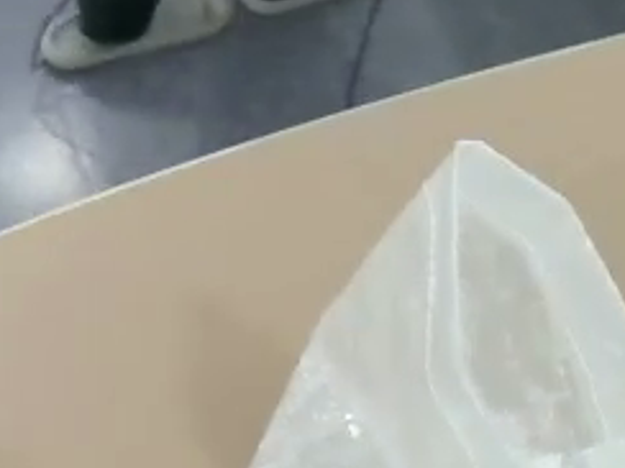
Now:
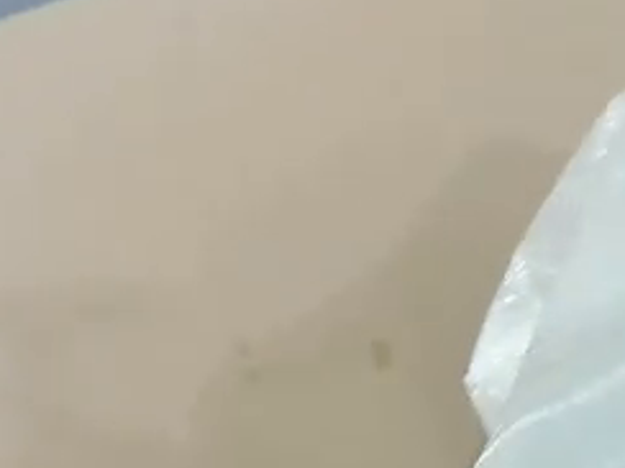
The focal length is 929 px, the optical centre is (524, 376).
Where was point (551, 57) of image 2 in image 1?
[44, 404]
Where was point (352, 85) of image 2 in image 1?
out of view
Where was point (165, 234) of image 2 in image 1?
out of view
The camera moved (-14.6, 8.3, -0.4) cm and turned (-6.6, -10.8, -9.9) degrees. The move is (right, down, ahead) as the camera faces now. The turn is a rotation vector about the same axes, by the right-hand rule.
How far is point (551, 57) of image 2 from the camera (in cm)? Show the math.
In image 1: (44, 404)
Lens distortion: too large to triangulate
Depth ≈ 40.5 cm
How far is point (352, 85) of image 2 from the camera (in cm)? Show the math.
In image 1: out of view, so can't triangulate
Depth ≈ 38.5 cm
